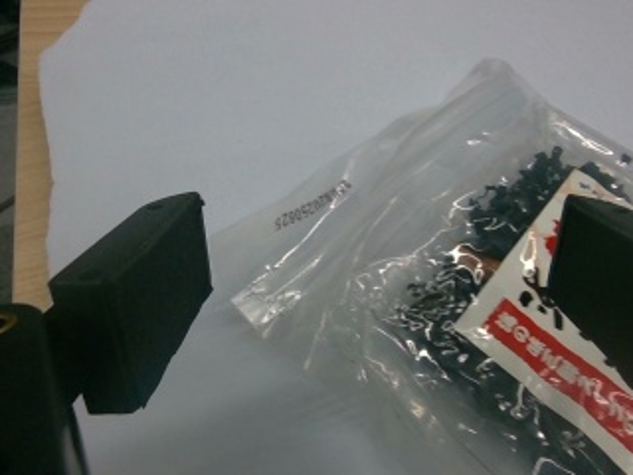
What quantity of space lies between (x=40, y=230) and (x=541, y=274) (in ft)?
0.59

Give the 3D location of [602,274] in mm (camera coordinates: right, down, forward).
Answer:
(56, 7, 80)

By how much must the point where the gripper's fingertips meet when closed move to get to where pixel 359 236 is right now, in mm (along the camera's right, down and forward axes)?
(2, 4, 50)

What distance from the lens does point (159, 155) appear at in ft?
0.59

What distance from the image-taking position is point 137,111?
0.629 feet

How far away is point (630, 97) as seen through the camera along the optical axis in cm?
23.5

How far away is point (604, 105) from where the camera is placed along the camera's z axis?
229mm

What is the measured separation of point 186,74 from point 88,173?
68mm

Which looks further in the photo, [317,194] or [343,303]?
[317,194]

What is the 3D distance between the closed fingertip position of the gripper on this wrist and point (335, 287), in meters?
0.04

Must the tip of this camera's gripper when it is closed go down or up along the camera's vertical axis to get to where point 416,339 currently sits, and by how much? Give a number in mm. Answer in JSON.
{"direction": "down", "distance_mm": 36}

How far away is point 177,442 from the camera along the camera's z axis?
0.12 metres

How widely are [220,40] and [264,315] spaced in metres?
0.15

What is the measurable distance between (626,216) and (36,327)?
0.348 ft

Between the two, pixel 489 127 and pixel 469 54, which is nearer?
pixel 489 127

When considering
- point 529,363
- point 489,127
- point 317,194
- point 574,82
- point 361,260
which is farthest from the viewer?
point 574,82

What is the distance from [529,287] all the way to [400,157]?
79mm

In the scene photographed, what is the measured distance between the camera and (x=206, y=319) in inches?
5.64

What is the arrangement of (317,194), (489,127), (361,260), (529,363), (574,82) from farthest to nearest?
(574,82) > (489,127) > (317,194) > (361,260) > (529,363)

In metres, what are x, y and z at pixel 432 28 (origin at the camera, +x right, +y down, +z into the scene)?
(0.070, -0.125, 0.252)

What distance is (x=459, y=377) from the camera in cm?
12.3

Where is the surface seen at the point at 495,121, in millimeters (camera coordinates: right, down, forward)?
(88, -57, 204)

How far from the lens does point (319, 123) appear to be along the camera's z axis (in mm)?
198

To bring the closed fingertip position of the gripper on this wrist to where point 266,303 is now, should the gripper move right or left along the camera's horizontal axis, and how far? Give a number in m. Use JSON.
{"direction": "left", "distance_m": 0.030}

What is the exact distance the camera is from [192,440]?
0.12 m

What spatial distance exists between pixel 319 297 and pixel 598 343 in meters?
0.08

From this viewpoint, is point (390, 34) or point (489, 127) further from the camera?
point (390, 34)
